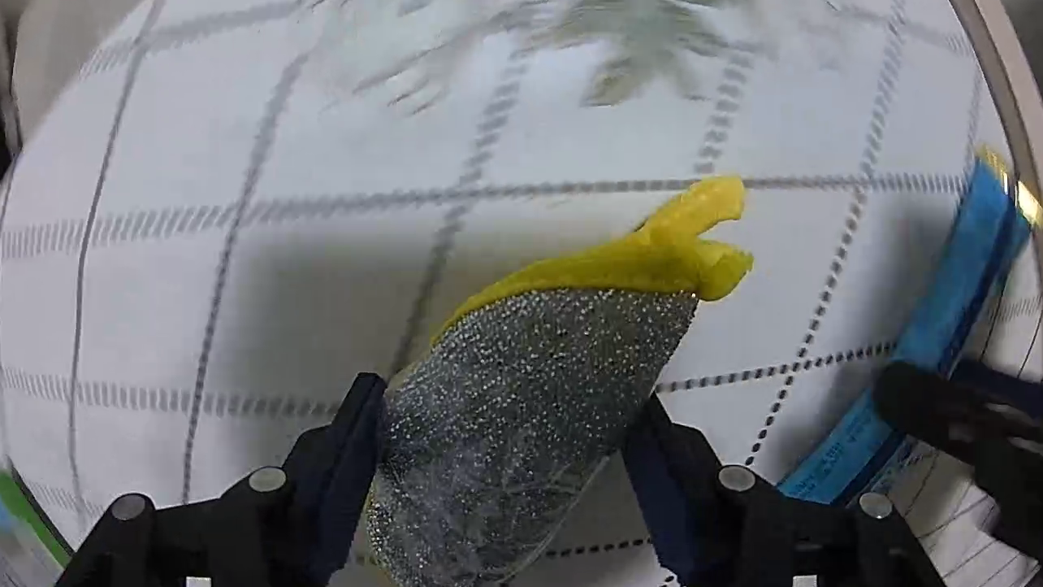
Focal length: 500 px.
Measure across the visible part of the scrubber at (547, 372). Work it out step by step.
Physical span ≈ 4.5 cm
Edges: (458, 307), (626, 431)
Apparent span = √((626 - 458)² + (431 - 307)²) = 209 px
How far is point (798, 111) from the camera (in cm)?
11.9
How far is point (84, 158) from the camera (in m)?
0.12
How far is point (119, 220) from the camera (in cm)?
11.8
